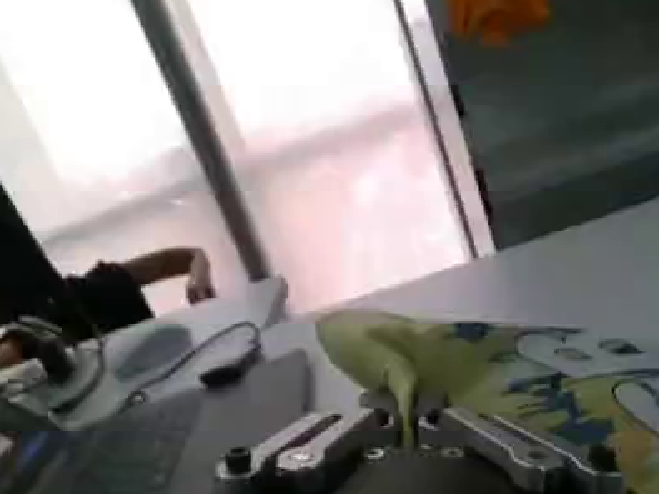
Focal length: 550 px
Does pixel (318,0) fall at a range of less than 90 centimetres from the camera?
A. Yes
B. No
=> B
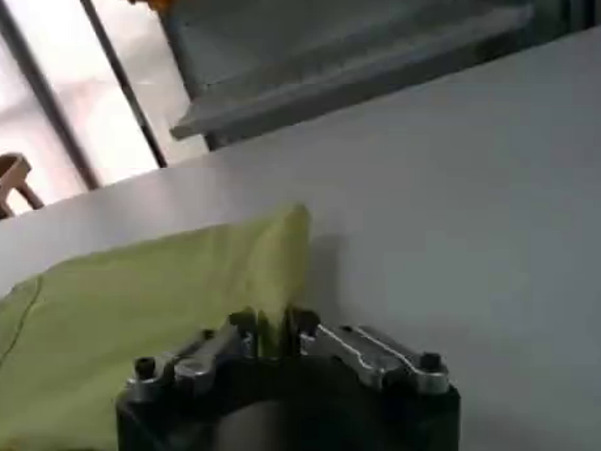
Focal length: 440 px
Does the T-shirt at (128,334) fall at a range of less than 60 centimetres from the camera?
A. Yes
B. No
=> A
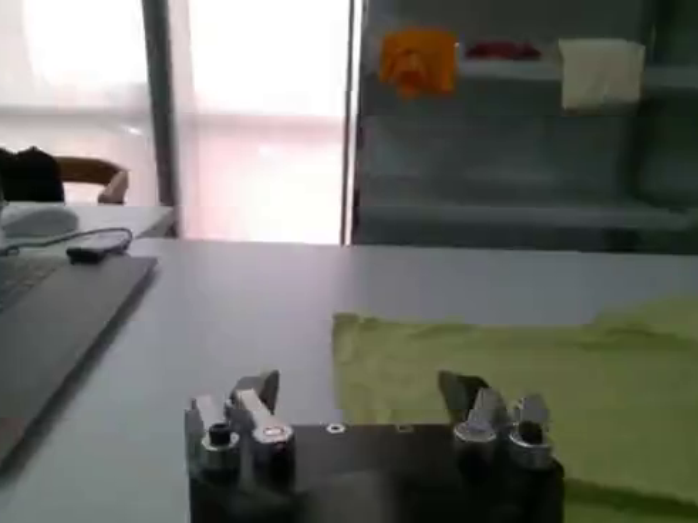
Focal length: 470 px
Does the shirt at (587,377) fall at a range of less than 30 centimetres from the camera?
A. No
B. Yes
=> A
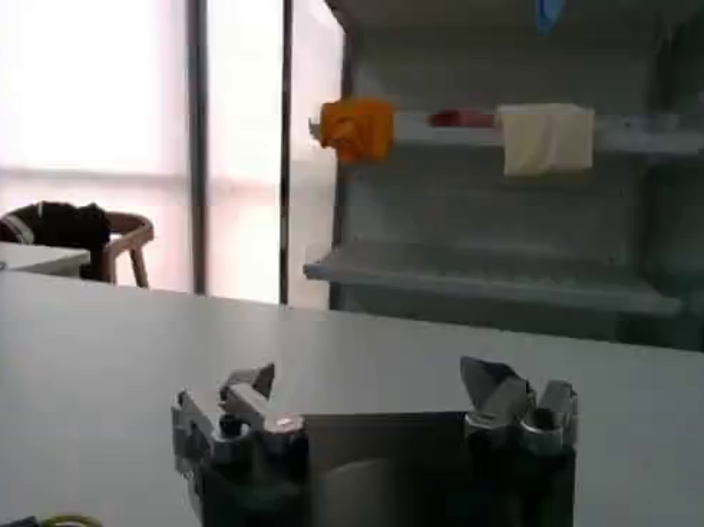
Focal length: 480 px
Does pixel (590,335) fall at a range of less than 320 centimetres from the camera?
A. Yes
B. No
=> A
